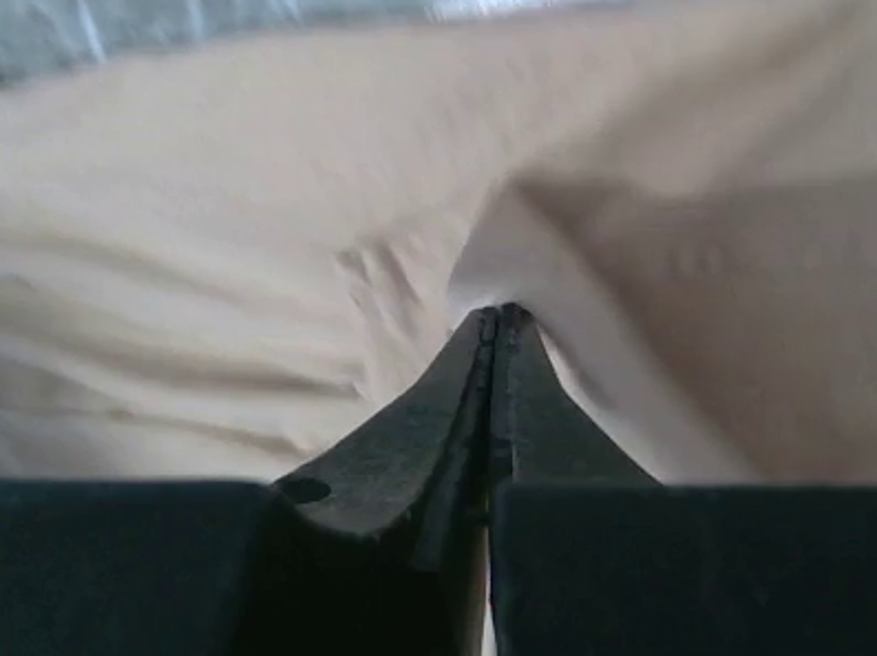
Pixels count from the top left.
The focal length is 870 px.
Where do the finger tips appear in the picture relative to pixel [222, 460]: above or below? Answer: above
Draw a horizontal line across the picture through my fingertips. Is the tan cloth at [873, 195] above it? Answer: yes
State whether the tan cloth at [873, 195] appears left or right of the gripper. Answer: right
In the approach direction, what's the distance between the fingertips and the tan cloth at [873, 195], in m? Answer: 0.055
